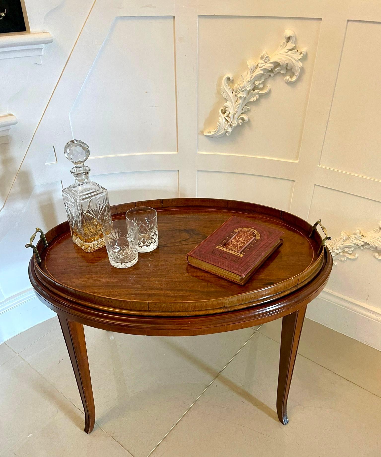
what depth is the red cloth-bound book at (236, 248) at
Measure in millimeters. 1164 mm.
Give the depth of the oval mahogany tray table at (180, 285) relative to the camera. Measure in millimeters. 1102 mm.
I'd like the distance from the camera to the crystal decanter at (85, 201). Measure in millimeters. 1227 mm.
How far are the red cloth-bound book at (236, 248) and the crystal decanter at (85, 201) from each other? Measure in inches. 15.0 in.
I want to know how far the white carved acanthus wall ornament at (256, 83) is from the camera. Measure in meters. 1.392 m.
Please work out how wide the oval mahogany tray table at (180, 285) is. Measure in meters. 0.650 m.
